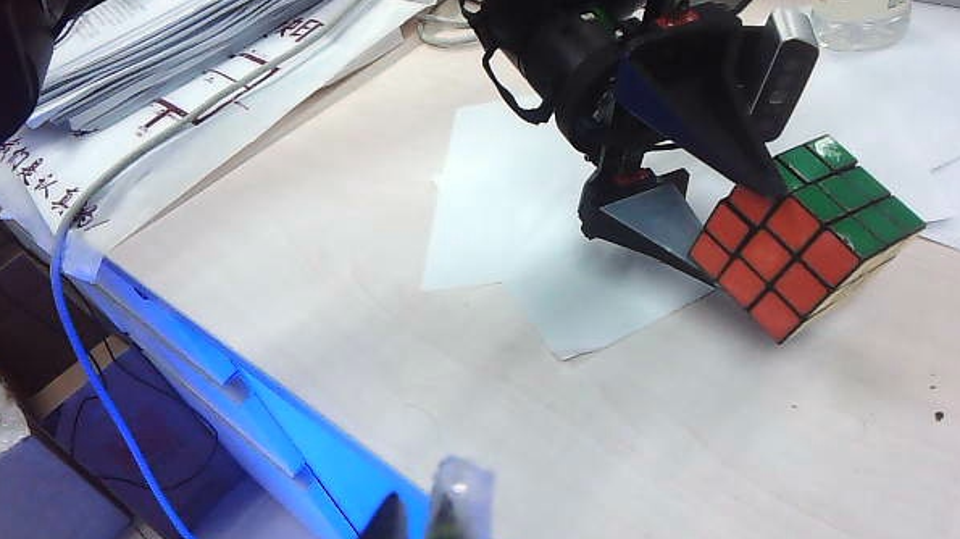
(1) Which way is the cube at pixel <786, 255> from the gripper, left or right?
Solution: right
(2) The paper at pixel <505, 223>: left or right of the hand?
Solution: right
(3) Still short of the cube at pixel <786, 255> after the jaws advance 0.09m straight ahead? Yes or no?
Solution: yes
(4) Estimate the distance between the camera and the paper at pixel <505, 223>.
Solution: 0.481m
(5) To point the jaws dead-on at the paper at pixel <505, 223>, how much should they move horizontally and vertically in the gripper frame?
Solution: right 0.015m, then down 0.173m
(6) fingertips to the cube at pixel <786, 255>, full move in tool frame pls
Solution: right 0.131m, then down 0.093m, then forward 0.195m
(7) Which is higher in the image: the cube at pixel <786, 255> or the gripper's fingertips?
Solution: the cube at pixel <786, 255>
